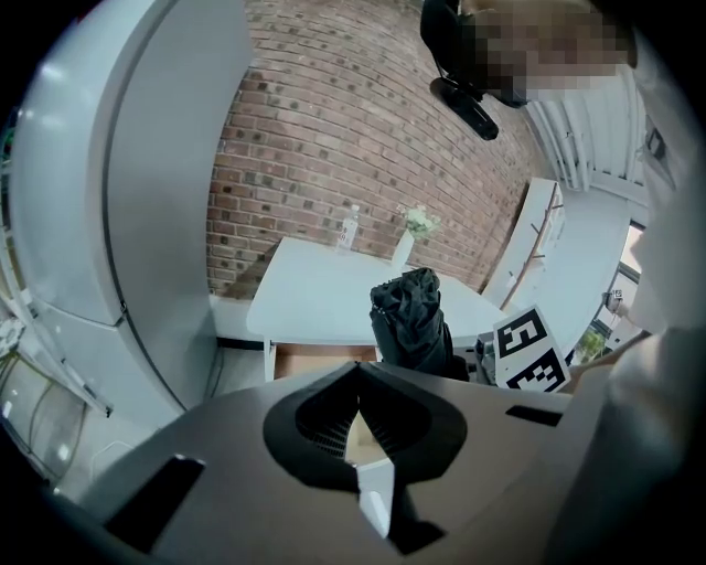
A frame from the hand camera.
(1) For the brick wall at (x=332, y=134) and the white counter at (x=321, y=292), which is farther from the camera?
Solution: The farther one is the brick wall.
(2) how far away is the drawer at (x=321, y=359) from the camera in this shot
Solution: Roughly 474 mm.
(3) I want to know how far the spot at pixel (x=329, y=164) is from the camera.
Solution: 642 mm or so.
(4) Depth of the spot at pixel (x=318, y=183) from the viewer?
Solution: Depth: 669 mm.
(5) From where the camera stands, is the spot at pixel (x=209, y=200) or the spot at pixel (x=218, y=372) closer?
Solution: The spot at pixel (x=209, y=200) is in front.
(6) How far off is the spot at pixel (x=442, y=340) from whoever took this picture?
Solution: Roughly 167 mm.
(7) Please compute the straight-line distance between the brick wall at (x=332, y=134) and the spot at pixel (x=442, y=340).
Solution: Best guess: 834 mm.
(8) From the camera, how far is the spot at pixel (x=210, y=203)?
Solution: It's about 555 mm away.
